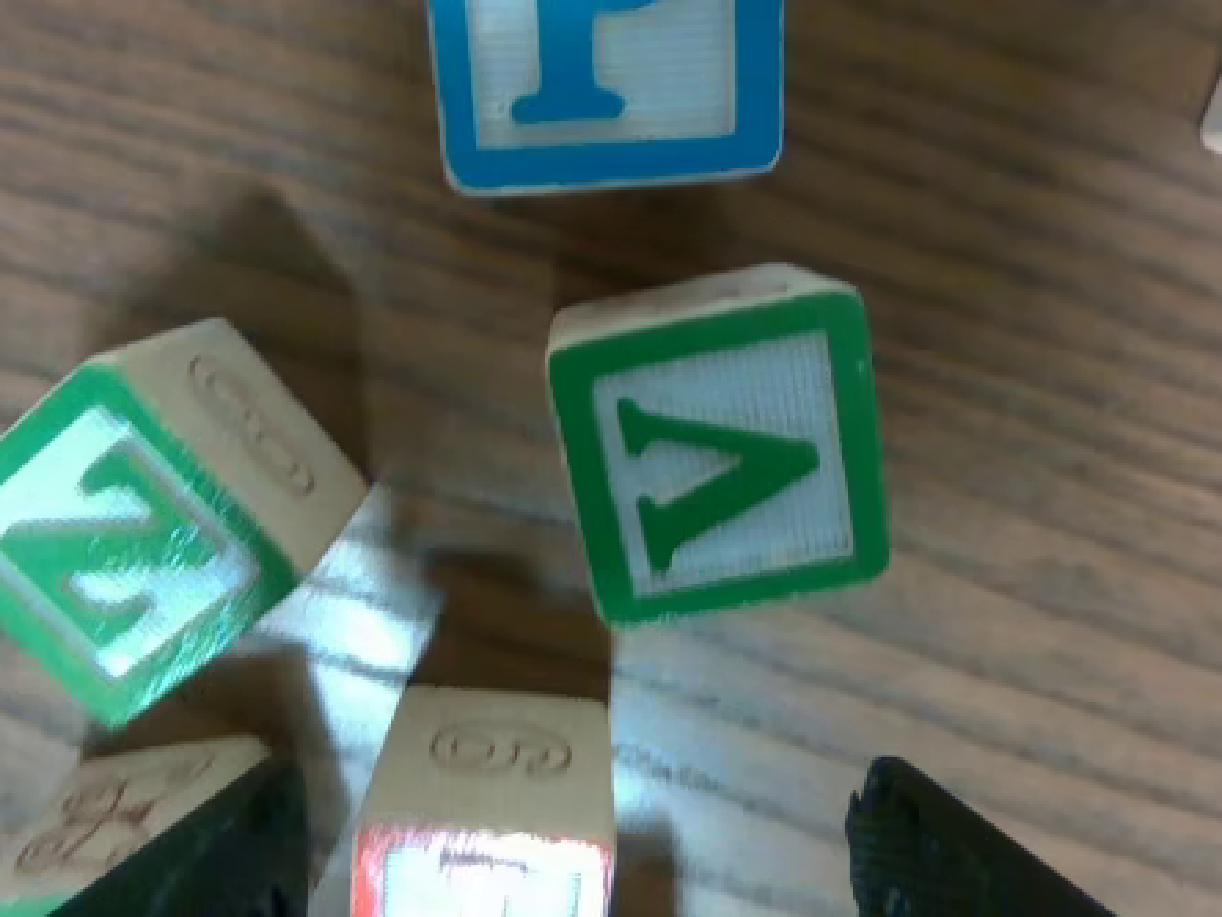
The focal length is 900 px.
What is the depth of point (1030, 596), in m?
0.124
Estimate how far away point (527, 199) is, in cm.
10.8
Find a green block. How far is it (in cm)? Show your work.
Location: (711, 370)
Endpoints: (570, 472), (877, 411)
Span in pixels = sqrt((877 - 570)^2 + (472 - 411)^2) = 313 px
True span ≈ 3.0 cm
Distance = focal length * true span / span in pixels = 900 * 3.0 / 313 = 8.6 cm
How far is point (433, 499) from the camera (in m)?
0.120
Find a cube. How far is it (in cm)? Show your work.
Location: (606, 92)
Endpoints: (438, 96), (783, 96)
Span in pixels = 783 - 438 = 345 px
True span ≈ 2.9 cm
Distance = focal length * true span / span in pixels = 900 * 2.9 / 345 = 7.6 cm
